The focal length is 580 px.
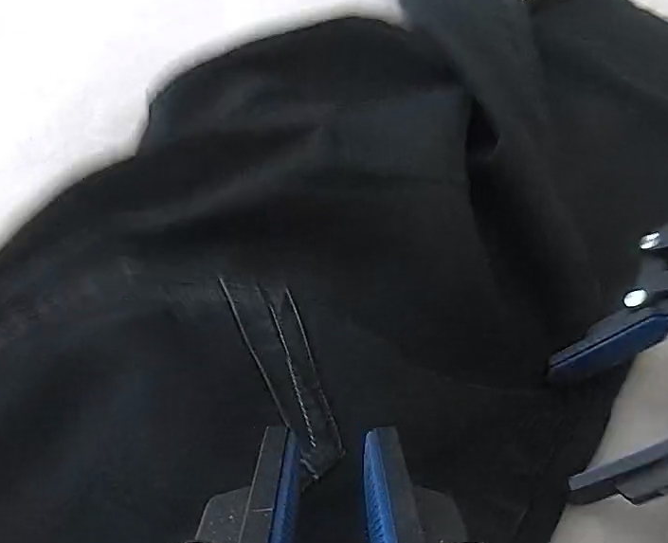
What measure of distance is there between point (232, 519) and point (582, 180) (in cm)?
29.6

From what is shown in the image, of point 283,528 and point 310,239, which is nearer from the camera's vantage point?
point 283,528

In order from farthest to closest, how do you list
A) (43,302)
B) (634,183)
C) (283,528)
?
(634,183)
(43,302)
(283,528)

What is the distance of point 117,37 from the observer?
0.424m

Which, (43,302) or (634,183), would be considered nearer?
(43,302)

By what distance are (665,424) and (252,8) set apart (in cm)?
44.0

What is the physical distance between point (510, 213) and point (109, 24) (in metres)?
0.369

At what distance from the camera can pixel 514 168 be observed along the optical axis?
28.2 centimetres

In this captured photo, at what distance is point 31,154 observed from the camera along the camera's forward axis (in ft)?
1.088

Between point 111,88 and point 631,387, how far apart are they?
1.237ft

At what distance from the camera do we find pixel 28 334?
0.699 feet

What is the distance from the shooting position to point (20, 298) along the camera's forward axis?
22.4 centimetres

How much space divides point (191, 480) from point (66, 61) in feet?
1.175

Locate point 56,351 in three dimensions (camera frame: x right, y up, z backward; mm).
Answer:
(-109, -30, -209)

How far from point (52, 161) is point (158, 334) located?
18.0 cm

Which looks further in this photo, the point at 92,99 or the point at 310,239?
the point at 92,99

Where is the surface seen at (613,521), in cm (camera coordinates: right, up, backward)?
(12.8, -11.2, -22.5)

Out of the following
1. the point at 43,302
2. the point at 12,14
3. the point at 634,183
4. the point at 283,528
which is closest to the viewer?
the point at 283,528

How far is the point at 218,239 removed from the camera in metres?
0.250

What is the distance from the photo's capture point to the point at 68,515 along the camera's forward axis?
17.6 cm

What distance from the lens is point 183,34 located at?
430mm

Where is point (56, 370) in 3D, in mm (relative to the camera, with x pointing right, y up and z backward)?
(-107, -37, -205)

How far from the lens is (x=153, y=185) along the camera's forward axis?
26.2 cm
